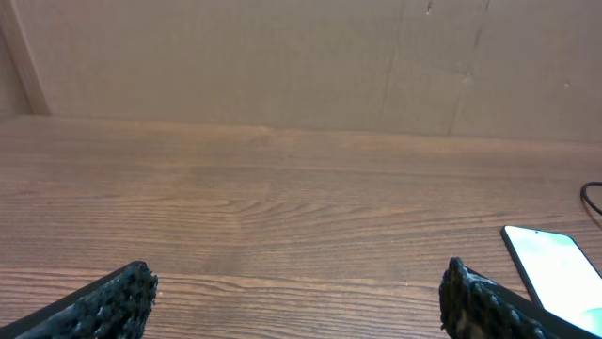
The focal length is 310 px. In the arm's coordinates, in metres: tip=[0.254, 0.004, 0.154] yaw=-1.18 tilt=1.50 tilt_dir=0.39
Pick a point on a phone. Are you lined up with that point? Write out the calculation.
Phone: pixel (561, 277)
Where the gripper would land, going straight down: below the image
Gap right in the image ~ 0.272 m
Gap up in the image ~ 0.145 m
Image right, in the arm's axes = (cos(yaw), sin(yaw)) = (cos(-1.18), sin(-1.18)) = (0.381, -0.925)
Image up, in the arm's axes = (-sin(yaw), cos(yaw)) = (0.925, 0.381)
Move = gap right * image right + gap up * image up = 0.272 * (0.381, -0.925) + 0.145 * (0.925, 0.381) = (0.238, -0.196) m
Target = tip + move = (0.254, 0.004) + (0.238, -0.196) = (0.492, -0.192) m
Length of the move = sqrt(0.238**2 + (-0.196)**2) = 0.308 m
Lined up (within 0.02 m)? 0.308 >= 0.02, so no
